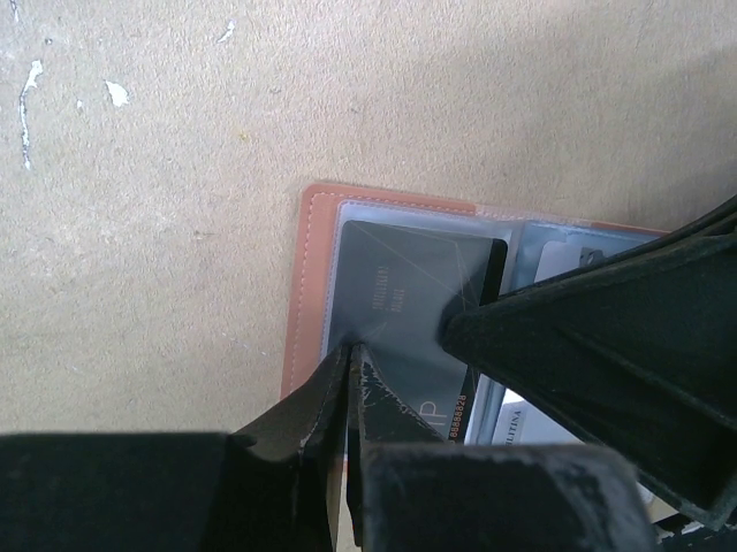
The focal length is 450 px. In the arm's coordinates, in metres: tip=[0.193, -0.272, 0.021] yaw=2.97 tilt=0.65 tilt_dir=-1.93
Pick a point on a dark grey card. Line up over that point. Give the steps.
Dark grey card: at (403, 299)
Where the gripper would land: (346, 345)
Gap right in the image: about 0.018 m
Gap up in the image: about 0.018 m
Image right, in the arm's axes = (cos(yaw), sin(yaw)) = (cos(2.97), sin(2.97)) = (-0.985, 0.171)
Image up, in the arm's axes = (-sin(yaw), cos(yaw)) = (-0.171, -0.985)
Move = gap right * image right + gap up * image up = 0.018 * (-0.985, 0.171) + 0.018 * (-0.171, -0.985) = (-0.021, -0.015) m
Target = tip + move = (0.193, -0.272) + (-0.021, -0.015) = (0.172, -0.287) m
Distance to move = sqrt((-0.021)^2 + (-0.015)^2) = 0.026 m
Lined up before moving (within 0.02 m)? 0.026 >= 0.02, so no
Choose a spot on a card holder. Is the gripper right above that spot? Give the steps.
Card holder: at (302, 299)
Where the gripper would land: (346, 345)
Gap right in the image: about -0.015 m
Gap up in the image: about 0.018 m
Image right, in the arm's axes = (cos(yaw), sin(yaw)) = (cos(2.97), sin(2.97)) = (-0.985, 0.171)
Image up, in the arm's axes = (-sin(yaw), cos(yaw)) = (-0.171, -0.985)
Move = gap right * image right + gap up * image up = -0.015 * (-0.985, 0.171) + 0.018 * (-0.171, -0.985) = (0.012, -0.020) m
Target = tip + move = (0.193, -0.272) + (0.012, -0.020) = (0.205, -0.292) m
Distance to move = sqrt(0.012^2 + (-0.020)^2) = 0.023 m
Lined up (within 0.02 m)? 0.023 >= 0.02, so no
